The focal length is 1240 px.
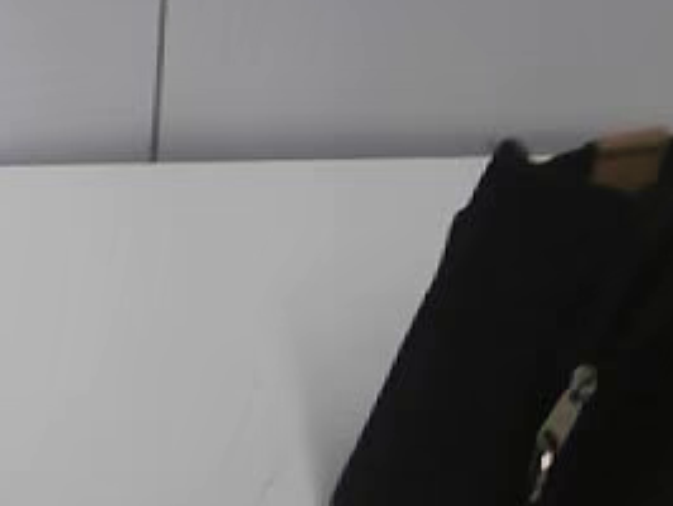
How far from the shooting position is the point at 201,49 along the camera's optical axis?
0.644 meters

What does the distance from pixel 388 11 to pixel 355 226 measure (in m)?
0.114

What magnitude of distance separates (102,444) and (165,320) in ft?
0.280

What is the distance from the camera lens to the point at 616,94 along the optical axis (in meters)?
0.728

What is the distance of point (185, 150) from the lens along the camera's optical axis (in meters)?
0.678

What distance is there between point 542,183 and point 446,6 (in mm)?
336

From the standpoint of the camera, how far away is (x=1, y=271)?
570mm

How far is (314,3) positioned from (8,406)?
10.62 inches

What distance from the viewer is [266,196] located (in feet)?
2.153

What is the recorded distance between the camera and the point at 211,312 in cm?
57.0

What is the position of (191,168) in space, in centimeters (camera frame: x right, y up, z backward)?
(-7.8, 4.6, -66.9)

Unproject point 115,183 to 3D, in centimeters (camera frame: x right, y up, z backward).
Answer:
(-11.6, 3.7, -64.6)

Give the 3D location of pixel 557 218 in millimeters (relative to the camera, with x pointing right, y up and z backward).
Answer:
(59, 9, -349)

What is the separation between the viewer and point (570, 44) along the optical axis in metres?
0.699

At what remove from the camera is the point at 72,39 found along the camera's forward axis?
61.2cm

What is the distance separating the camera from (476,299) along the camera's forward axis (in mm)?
368
